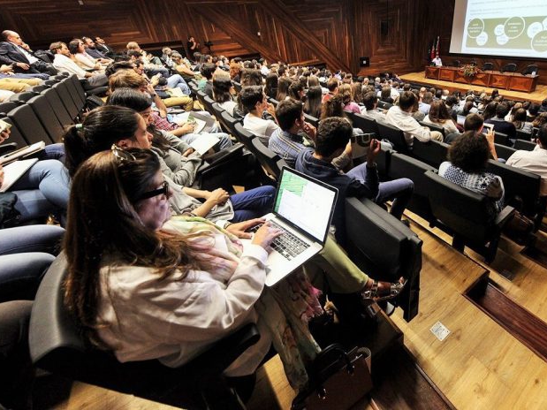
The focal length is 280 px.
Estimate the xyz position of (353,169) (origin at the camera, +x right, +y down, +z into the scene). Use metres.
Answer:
(0.54, -0.24, 1.94)

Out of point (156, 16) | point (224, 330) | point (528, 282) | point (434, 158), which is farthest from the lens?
point (156, 16)

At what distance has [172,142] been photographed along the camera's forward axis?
2.03 m

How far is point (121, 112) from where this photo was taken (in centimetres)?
120

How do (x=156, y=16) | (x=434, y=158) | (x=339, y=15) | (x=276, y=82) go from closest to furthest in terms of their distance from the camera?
(x=434, y=158), (x=276, y=82), (x=156, y=16), (x=339, y=15)

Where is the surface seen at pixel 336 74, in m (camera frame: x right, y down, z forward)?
(1.78, -3.71, 8.07)

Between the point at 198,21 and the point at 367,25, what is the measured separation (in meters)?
5.74

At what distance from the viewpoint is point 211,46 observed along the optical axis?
309 inches

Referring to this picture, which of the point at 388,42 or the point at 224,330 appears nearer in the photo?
the point at 224,330

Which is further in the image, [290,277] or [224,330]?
[290,277]

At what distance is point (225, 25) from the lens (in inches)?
310

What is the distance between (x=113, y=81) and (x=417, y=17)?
1179 centimetres

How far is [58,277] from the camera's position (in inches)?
27.7

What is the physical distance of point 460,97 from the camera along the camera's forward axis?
22.7ft

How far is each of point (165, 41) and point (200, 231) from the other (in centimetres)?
814

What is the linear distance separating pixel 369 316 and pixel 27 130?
102 inches

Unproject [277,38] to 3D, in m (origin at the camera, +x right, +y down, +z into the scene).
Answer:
(0.10, -5.07, 8.59)

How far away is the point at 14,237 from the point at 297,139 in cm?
161

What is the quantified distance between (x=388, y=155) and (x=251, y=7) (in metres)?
8.04

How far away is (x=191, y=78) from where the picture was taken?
5.34 m

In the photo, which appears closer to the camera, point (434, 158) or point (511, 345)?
point (511, 345)

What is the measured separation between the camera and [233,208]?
1.66 meters

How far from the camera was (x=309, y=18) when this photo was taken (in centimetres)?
881
